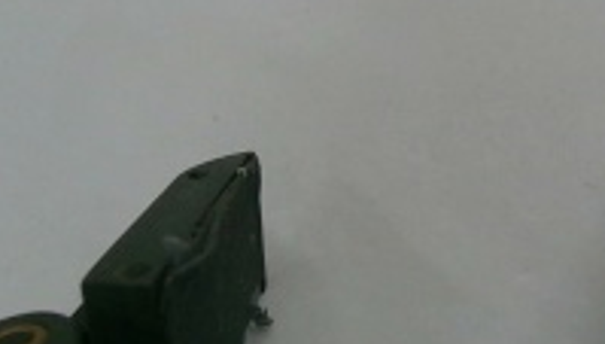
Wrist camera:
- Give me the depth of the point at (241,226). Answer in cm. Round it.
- 9 cm
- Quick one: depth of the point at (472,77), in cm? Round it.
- 11 cm
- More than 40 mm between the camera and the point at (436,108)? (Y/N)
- Y
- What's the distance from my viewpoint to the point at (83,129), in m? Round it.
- 0.12 m
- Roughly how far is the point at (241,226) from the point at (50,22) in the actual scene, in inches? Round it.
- 3 in
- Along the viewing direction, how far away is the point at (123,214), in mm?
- 106 mm
